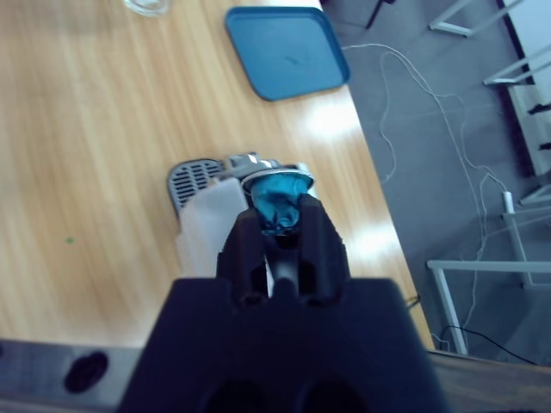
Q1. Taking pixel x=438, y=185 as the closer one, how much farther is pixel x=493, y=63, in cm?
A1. Relative to the camera, pixel x=493, y=63 is deeper than pixel x=438, y=185 by 81 centimeters.

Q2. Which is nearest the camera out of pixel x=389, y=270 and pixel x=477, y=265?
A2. Out of pixel x=389, y=270 and pixel x=477, y=265, closest to the camera is pixel x=389, y=270.

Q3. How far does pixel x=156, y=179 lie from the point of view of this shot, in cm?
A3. The distance from the camera to pixel x=156, y=179 is 34 centimeters.

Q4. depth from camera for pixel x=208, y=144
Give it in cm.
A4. The depth at pixel x=208, y=144 is 38 centimeters.

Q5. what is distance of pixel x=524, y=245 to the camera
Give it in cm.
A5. The distance between the lens and pixel x=524, y=245 is 241 centimeters.

